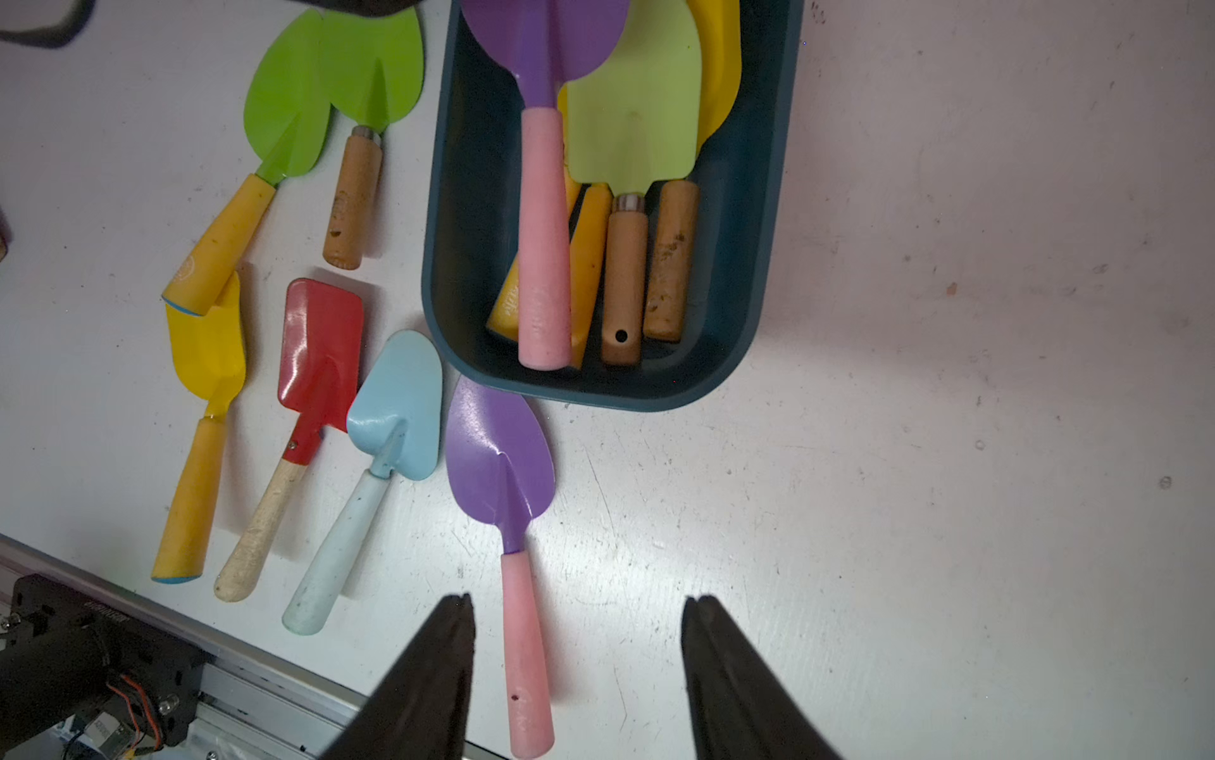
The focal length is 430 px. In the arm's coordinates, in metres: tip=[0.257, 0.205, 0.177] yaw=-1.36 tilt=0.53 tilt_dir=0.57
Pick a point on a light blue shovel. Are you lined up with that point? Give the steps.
Light blue shovel: pixel (394, 410)
Spot straight below the gripper: (646, 478)
Gap right in the image ≈ -0.168 m
Gap up in the image ≈ 0.036 m
Image right, in the arm's axes = (cos(yaw), sin(yaw)) = (cos(-1.36), sin(-1.36)) = (0.209, -0.978)
Image up, in the arm's axes = (-sin(yaw), cos(yaw)) = (0.978, 0.209)
Move = gap right × image right + gap up × image up = -0.168 × (0.209, -0.978) + 0.036 × (0.978, 0.209) = (0.000, 0.172) m
Target = tip + move = (0.257, 0.205) + (0.000, 0.172) = (0.257, 0.377) m
Distance to move = √(0.000² + 0.172²) = 0.172 m
Lined up (within 0.02 m)? 0.172 ≥ 0.02, so no
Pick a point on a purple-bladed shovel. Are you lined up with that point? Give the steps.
Purple-bladed shovel: pixel (550, 40)
Spot straight below the gripper: (646, 478)
Gap right in the image ≈ -0.033 m
Gap up in the image ≈ 0.184 m
Image right, in the arm's axes = (cos(yaw), sin(yaw)) = (cos(-1.36), sin(-1.36)) = (0.209, -0.978)
Image up, in the arm's axes = (-sin(yaw), cos(yaw)) = (0.978, 0.209)
Move = gap right × image right + gap up × image up = -0.033 × (0.209, -0.978) + 0.184 × (0.978, 0.209) = (0.173, 0.071) m
Target = tip + move = (0.257, 0.205) + (0.173, 0.071) = (0.430, 0.276) m
Distance to move = √(0.173² + 0.071²) = 0.187 m
Lined up (within 0.02 m)? 0.187 ≥ 0.02, so no
